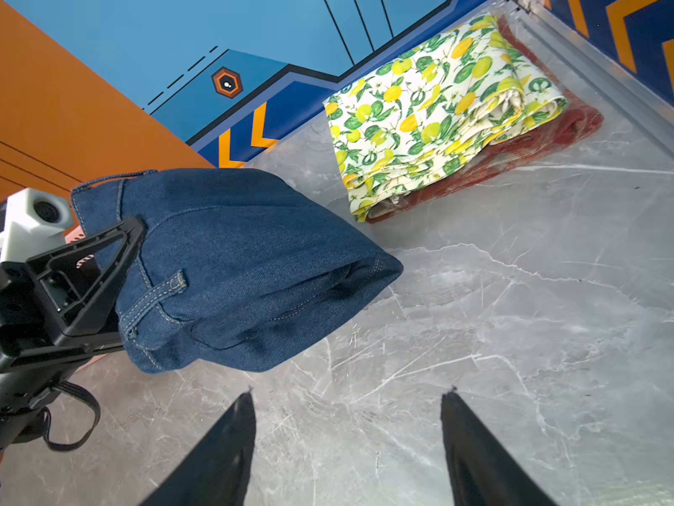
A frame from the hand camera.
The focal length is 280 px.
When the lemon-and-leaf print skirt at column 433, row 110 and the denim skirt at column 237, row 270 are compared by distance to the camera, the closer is the denim skirt.
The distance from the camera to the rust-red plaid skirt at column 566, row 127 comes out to 262 millimetres.
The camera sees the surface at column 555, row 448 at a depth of 217 millimetres.
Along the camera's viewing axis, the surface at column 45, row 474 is 499 millimetres out.
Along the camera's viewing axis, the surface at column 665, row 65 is 282 millimetres out.
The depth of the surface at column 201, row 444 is 74 millimetres.
